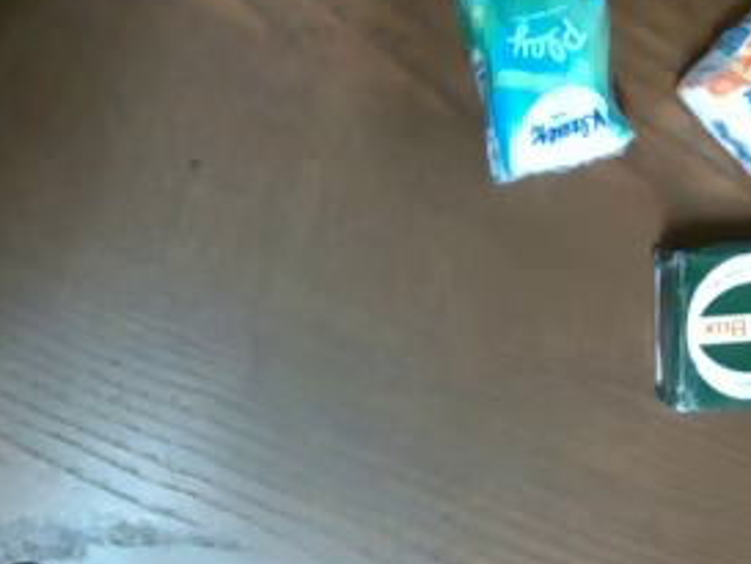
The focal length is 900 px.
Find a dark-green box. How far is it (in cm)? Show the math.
Location: (738, 290)
Opposite edges: (739, 246), (743, 405)
Span in pixels = √((743 - 739)² + (405 - 246)²) = 159 px
Physical span ≈ 6.2 cm
Distance from the camera = focal length · physical span / span in pixels = 900 · 6.2 / 159 = 35.1 cm
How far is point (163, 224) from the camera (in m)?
0.326
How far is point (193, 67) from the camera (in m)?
0.324
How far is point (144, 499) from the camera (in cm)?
33.1
